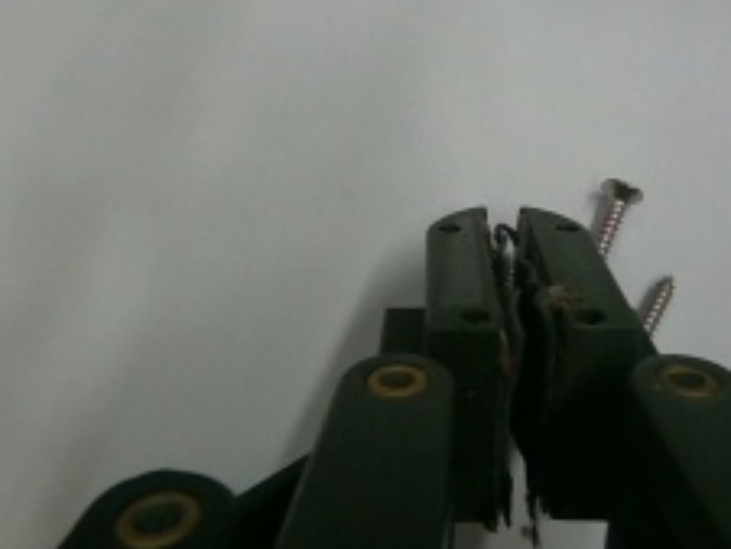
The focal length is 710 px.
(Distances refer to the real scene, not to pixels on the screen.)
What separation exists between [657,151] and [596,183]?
0.54 inches

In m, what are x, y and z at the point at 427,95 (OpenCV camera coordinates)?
(0.011, -0.032, 0.125)

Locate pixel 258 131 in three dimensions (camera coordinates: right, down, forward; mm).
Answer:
(-18, -25, 123)

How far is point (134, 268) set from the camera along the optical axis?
116 millimetres

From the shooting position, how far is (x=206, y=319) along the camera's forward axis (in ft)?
0.37

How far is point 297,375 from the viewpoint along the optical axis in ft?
0.36

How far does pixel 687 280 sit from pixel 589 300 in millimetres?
46

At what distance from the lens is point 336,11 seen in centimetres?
13.0

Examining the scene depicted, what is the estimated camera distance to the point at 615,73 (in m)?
0.13

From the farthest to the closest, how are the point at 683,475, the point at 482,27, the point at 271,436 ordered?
the point at 482,27, the point at 271,436, the point at 683,475

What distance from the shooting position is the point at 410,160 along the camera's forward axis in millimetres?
121

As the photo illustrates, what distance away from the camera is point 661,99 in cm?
12.4

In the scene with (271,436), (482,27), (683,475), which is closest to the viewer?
(683,475)

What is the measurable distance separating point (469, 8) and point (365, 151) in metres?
0.04

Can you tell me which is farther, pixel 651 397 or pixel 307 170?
pixel 307 170

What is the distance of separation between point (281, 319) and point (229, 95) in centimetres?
4.2

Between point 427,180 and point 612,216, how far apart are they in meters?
0.03

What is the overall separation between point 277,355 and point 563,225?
0.157ft

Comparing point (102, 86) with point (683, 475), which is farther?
point (102, 86)

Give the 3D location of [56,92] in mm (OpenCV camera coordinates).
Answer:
(-53, -31, 126)

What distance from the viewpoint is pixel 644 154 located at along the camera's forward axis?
0.397ft

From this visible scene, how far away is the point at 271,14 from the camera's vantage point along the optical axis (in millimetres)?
130

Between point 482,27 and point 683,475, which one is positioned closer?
point 683,475
